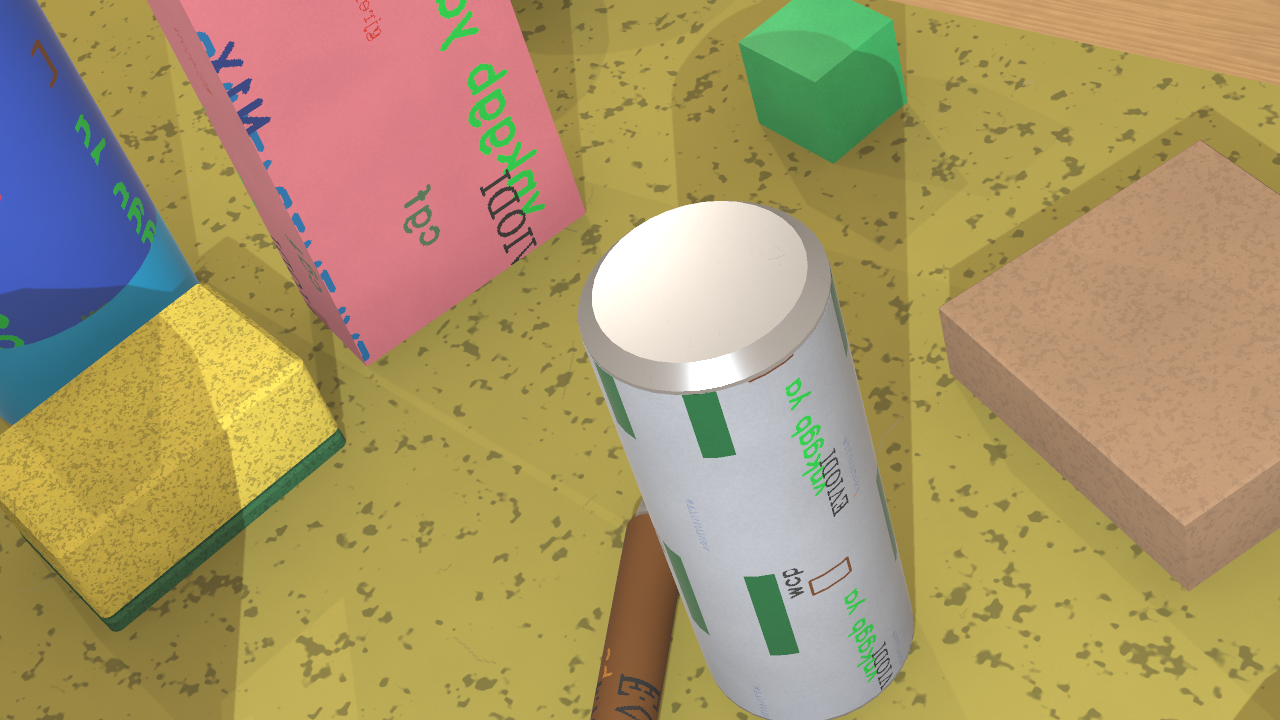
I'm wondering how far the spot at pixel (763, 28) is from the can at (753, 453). 24.1 cm.
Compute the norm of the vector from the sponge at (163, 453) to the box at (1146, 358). 26.3 cm.
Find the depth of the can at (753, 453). 40.6 cm.
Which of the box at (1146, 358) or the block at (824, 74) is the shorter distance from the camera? The box.
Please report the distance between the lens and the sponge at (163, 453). 54.5 cm.
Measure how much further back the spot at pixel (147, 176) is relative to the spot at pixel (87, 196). 12.0 cm.
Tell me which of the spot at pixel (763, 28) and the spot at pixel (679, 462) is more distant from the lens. The spot at pixel (763, 28).
